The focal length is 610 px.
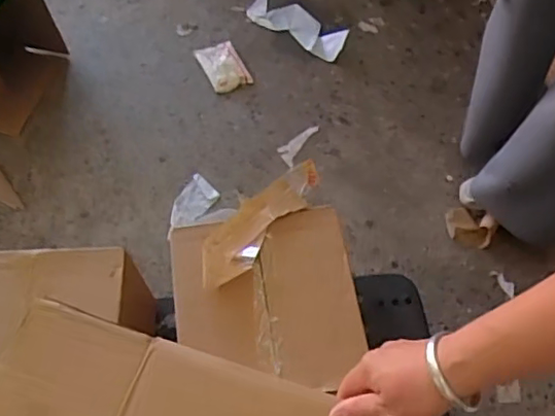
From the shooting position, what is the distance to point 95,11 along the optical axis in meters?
1.56

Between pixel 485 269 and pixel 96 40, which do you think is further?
pixel 96 40

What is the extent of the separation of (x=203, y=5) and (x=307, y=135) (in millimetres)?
470

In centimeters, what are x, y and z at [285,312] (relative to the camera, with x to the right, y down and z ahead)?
(1.1, 13.7, 80.0)

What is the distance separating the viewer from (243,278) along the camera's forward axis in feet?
2.65

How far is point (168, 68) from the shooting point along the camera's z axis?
4.871 ft

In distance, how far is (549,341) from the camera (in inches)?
14.74

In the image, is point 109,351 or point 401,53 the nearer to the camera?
point 109,351

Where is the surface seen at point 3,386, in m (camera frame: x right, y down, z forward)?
(-0.229, 0.149, 0.524)

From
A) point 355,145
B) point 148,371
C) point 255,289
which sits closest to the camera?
point 148,371

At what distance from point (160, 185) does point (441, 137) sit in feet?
2.12

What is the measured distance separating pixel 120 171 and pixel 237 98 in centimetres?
31.7

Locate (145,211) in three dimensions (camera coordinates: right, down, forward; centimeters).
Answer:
(-27.7, 0.8, 130.6)

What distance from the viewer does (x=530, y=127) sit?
103.4 cm

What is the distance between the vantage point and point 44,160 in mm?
1374

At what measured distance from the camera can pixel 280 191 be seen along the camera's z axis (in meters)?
0.84

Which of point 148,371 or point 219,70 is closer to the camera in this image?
point 148,371

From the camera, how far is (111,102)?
4.752ft

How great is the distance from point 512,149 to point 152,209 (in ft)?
2.40

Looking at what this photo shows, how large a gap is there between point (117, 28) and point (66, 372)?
118.8 cm

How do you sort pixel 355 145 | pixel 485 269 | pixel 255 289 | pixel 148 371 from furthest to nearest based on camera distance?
pixel 355 145
pixel 485 269
pixel 255 289
pixel 148 371

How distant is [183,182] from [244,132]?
0.18 meters

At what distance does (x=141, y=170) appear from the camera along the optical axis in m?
1.35
